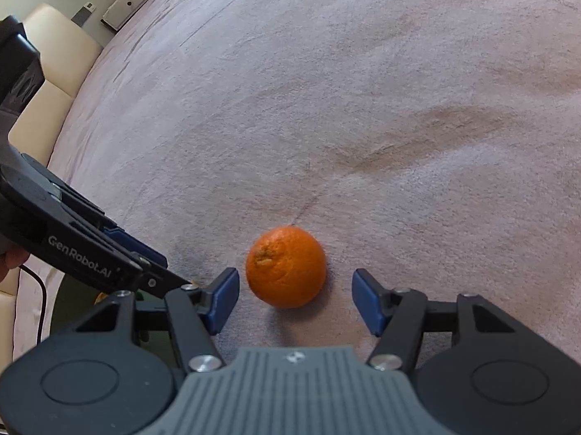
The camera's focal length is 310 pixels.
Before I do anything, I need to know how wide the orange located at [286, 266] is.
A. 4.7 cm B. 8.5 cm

A.

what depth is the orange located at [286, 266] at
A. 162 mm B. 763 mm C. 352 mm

A.

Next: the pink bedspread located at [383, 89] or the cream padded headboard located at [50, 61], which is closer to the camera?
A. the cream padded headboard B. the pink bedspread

B.

